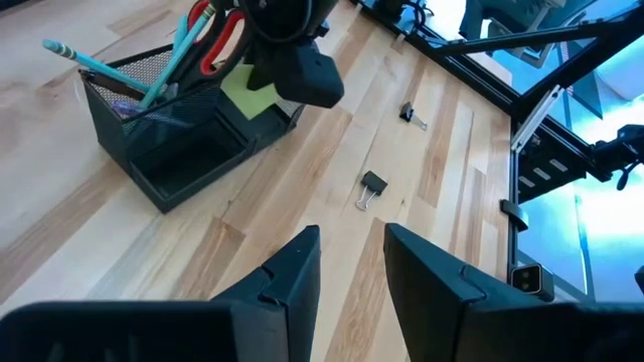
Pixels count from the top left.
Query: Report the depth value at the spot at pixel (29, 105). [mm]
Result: 322mm
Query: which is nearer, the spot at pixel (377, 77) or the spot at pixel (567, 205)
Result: the spot at pixel (377, 77)
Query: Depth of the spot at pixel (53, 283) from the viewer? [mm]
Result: 266mm
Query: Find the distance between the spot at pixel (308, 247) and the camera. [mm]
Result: 85mm
